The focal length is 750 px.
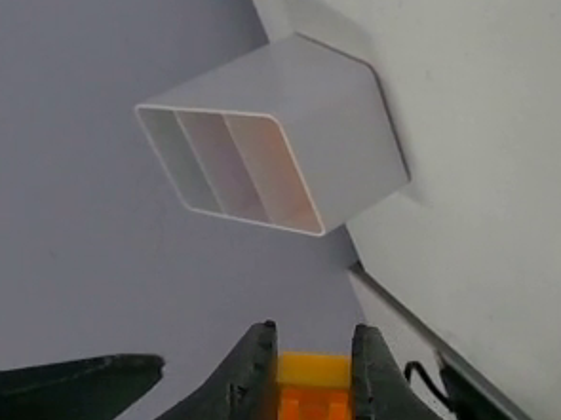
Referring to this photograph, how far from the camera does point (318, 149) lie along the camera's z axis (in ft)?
1.55

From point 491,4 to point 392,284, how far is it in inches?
16.57

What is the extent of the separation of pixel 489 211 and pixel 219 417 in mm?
344

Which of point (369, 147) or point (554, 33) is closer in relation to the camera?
point (554, 33)

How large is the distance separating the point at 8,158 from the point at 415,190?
0.37 m

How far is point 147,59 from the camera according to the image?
687 mm

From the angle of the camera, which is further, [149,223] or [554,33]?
[149,223]

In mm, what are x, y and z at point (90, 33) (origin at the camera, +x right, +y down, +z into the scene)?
(-162, -152, 666)

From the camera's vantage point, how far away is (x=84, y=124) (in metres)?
0.69

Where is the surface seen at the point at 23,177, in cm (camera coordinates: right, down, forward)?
(-22.7, -2.8, 68.7)

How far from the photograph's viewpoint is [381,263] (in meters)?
0.70

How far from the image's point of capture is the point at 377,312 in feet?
2.58

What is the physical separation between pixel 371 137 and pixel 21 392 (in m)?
0.34

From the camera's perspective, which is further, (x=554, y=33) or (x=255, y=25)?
(x=255, y=25)

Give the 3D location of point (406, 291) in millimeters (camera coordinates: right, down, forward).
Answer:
(114, 74, 666)

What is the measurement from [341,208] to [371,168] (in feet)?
0.11

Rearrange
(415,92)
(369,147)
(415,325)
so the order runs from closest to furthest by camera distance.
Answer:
(415,92) → (369,147) → (415,325)

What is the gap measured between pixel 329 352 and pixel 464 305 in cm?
33.9

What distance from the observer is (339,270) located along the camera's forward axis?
32.22 inches

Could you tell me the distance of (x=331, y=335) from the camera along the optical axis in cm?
84.4

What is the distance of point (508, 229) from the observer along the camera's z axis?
1.316 feet

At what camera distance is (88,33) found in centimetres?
66.6

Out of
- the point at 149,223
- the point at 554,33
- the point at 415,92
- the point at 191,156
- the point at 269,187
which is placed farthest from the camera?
the point at 149,223
